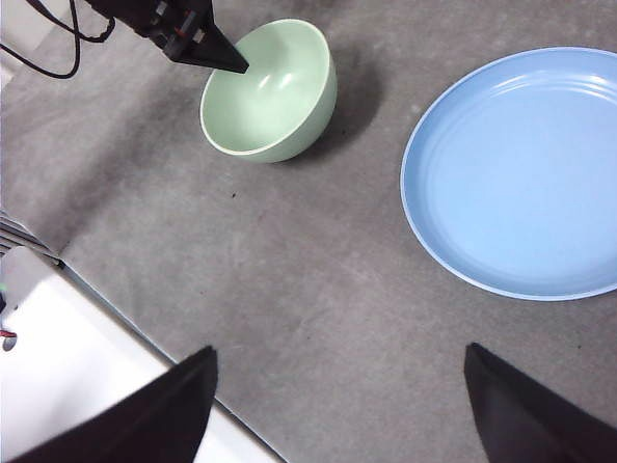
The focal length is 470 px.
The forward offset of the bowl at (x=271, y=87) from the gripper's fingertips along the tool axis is 0.388 metres.
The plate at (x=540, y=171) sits 0.353 metres from the camera.
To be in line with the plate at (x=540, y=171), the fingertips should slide 0.149 metres right.
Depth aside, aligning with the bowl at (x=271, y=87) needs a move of 0.069 metres left and 0.052 metres up.
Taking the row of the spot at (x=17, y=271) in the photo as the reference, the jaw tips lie below it.
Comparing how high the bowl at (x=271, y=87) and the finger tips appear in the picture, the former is higher.
